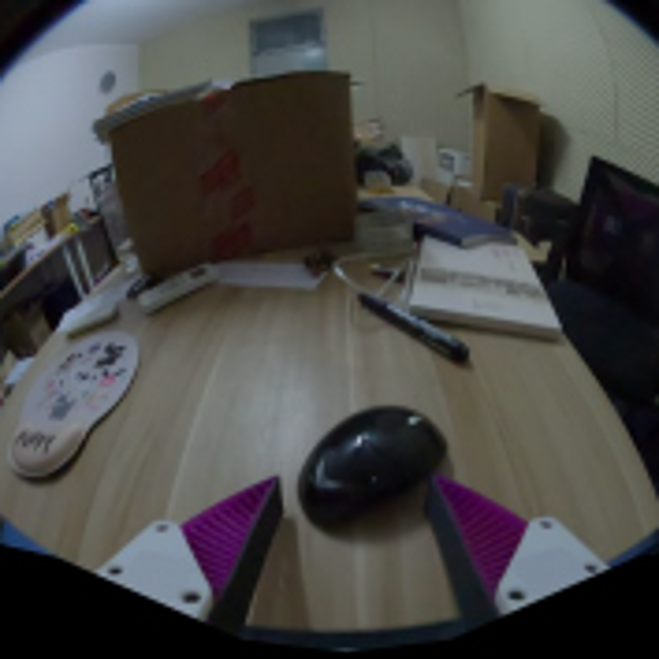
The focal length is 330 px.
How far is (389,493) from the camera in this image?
0.569 feet

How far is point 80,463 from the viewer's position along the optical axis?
21.8 centimetres

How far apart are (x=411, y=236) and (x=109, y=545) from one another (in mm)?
546

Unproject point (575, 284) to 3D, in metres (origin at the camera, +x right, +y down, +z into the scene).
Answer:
(0.924, -0.193, 0.967)

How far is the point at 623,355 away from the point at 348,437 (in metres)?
0.93

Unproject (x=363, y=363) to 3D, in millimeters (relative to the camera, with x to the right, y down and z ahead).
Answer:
(31, 31, 300)

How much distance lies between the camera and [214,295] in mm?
449

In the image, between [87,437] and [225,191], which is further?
[225,191]

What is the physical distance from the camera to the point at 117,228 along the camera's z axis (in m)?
0.57

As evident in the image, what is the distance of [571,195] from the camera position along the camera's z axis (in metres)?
1.43

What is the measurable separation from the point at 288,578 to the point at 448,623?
9.7cm

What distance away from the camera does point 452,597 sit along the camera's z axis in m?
0.12

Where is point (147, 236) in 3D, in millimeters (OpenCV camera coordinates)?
(-334, -176, 511)

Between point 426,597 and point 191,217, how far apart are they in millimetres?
588

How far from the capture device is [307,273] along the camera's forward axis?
0.47 m

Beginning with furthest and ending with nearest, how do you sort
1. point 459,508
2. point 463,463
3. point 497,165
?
point 497,165 > point 463,463 > point 459,508

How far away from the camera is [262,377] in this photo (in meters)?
0.30

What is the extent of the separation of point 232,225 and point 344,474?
0.47 m

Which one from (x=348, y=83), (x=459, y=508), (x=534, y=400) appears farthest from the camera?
(x=348, y=83)

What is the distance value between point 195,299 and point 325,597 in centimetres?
41.6

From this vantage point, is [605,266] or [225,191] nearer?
[225,191]

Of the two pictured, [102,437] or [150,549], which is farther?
[102,437]

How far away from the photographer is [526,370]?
266 millimetres
